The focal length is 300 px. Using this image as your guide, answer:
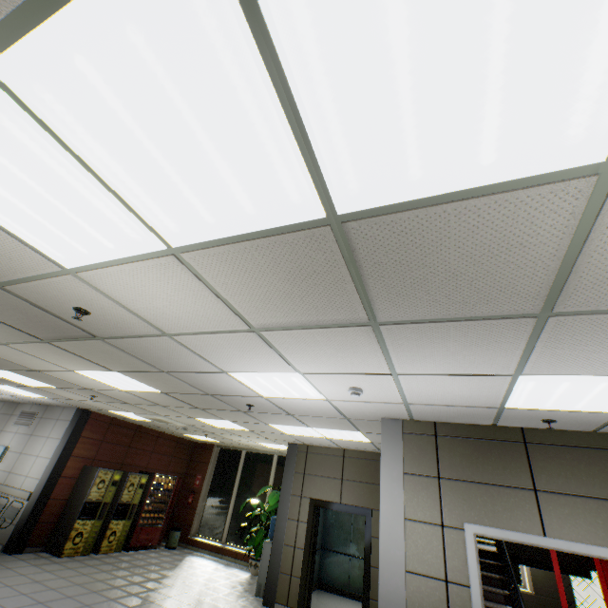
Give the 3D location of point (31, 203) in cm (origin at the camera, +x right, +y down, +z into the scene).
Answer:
(-147, -54, 164)

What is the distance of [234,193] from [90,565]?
10.0 m

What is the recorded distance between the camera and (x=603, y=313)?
67.7 inches

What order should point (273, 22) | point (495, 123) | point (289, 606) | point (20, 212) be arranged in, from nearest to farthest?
point (273, 22)
point (495, 123)
point (20, 212)
point (289, 606)

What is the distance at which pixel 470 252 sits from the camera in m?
1.47

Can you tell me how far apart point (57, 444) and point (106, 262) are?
30.5 ft

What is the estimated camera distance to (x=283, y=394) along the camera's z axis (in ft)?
13.8

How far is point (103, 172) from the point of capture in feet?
4.56

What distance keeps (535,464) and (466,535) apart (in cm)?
115

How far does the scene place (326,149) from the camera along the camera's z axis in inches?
44.9

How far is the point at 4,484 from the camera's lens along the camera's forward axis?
8.28m

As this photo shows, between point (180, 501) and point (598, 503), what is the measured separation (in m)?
12.4

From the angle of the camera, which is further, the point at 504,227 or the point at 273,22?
the point at 504,227

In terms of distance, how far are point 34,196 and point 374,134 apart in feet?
5.70

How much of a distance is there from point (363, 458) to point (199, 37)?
8.18m

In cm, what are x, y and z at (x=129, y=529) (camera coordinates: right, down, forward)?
(-520, 673, 906)

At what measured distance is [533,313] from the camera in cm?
183

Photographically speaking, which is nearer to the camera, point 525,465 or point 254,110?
point 254,110

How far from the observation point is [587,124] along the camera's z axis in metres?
0.95

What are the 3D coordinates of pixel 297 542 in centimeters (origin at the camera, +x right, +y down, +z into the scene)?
(-14, 551, 701)

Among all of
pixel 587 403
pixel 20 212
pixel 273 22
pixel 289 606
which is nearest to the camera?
pixel 273 22

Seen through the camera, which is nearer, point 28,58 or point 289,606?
point 28,58

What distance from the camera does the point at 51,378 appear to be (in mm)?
5680
